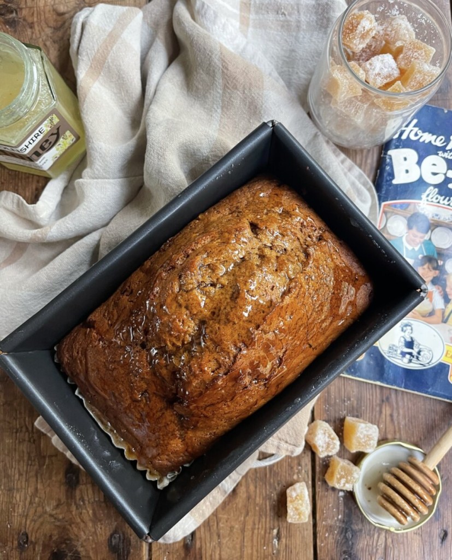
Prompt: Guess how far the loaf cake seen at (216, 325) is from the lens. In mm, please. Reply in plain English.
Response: Measured from the camera, the loaf cake seen at (216, 325) is 444 mm away.

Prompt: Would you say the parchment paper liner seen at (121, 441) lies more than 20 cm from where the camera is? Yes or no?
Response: yes

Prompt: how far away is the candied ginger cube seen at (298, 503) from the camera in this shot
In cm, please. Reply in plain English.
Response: The distance from the camera to the candied ginger cube seen at (298, 503) is 53.7 cm.

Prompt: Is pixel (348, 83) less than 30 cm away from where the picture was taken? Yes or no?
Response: no

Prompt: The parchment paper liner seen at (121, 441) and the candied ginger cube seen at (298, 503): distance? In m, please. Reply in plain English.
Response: A string stretched from the parchment paper liner seen at (121, 441) to the candied ginger cube seen at (298, 503) would measure 0.144 m.

